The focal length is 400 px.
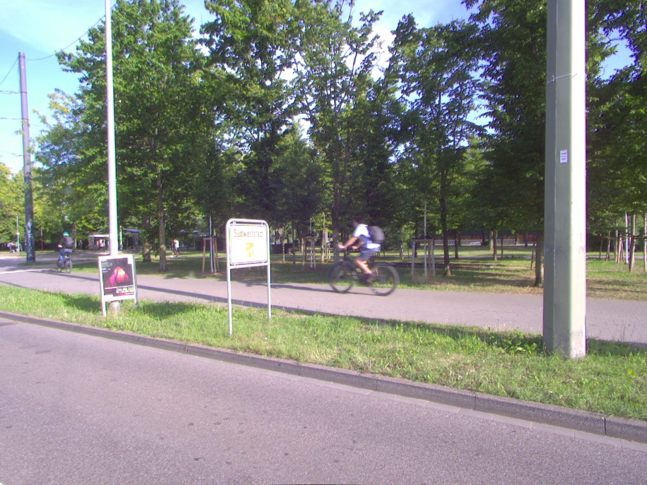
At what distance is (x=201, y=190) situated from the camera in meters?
15.8

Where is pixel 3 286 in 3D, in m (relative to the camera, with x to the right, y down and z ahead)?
(-10.45, 1.38, 12.68)

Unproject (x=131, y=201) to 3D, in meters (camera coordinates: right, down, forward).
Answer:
(-8.42, -1.72, 17.23)

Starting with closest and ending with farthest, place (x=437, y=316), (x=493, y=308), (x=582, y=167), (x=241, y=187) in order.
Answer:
1. (x=582, y=167)
2. (x=437, y=316)
3. (x=493, y=308)
4. (x=241, y=187)

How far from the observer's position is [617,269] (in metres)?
16.7

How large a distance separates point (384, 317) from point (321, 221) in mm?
17052

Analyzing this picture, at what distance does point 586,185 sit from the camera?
4.63 m

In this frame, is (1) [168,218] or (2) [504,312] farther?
(1) [168,218]

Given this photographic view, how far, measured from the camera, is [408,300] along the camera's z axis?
8.58 metres

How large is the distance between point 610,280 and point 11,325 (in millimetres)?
15946

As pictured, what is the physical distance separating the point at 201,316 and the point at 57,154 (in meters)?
18.4

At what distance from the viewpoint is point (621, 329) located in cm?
593

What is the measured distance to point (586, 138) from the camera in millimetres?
4682

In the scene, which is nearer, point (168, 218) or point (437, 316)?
point (437, 316)

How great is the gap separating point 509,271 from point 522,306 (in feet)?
29.9

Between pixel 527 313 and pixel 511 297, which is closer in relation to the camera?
pixel 527 313

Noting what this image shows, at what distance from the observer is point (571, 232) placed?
15.2ft

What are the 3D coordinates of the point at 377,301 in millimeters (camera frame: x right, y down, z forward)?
(1181, 1231, 8666)

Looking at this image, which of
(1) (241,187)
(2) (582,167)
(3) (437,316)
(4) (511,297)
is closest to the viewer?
(2) (582,167)

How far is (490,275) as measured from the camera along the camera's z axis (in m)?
14.8

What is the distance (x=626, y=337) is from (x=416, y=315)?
9.92 feet

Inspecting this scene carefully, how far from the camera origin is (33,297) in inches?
405

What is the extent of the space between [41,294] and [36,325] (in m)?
3.32
